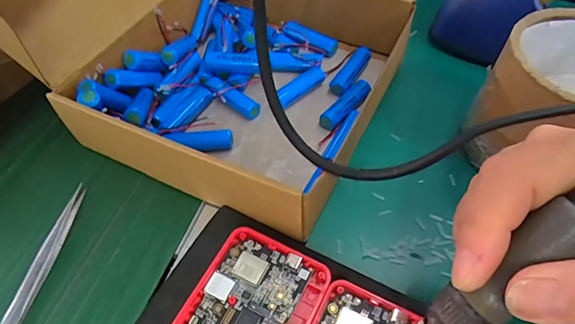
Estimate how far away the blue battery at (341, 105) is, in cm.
31.9
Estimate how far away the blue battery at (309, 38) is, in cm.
37.0
